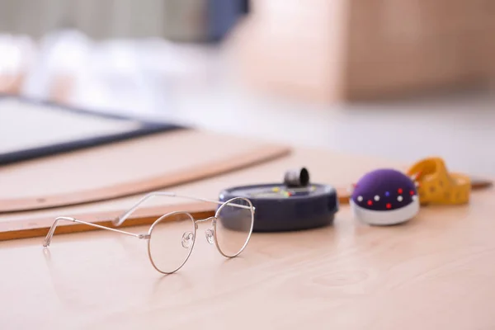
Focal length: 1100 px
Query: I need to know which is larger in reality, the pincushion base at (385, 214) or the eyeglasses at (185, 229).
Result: eyeglasses
